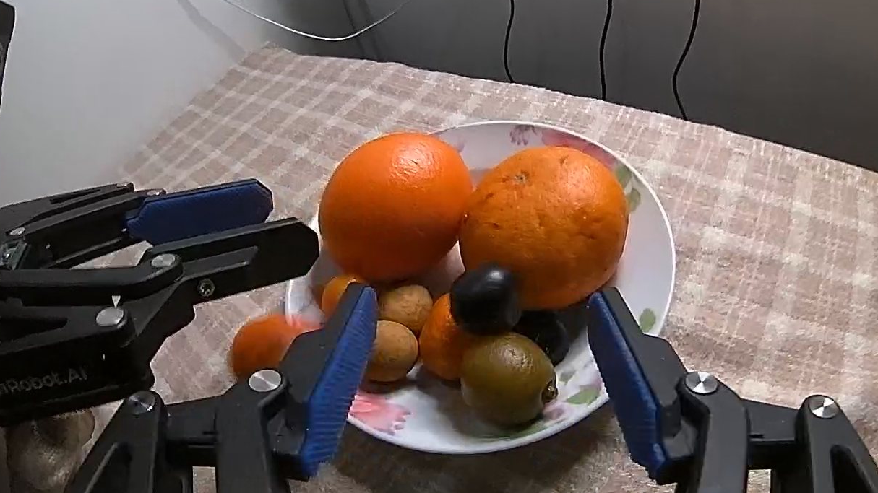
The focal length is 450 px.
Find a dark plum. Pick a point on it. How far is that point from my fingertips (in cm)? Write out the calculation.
Where the fingertips would meet: pixel (482, 304), depth ≈ 12.9 cm
Dark plum: pixel (487, 297), depth ≈ 14.7 cm
Ahead = object depth − fingertip depth = 14.7 − 12.9 = 1.8 cm
Right of the fingertips ≈ 0.2 cm
Down from the fingertips ≈ 0.3 cm
Total distance = √(ahead² + right² + down²) = √(1.8² + 0.2² + 0.3²) = 1.8 cm
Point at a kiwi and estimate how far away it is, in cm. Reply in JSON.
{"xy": [509, 379], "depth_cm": 13.4}
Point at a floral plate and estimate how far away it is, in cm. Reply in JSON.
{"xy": [665, 246], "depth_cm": 17.6}
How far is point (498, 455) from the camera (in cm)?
15.4
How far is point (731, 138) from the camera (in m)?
0.258
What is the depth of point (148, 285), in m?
0.084
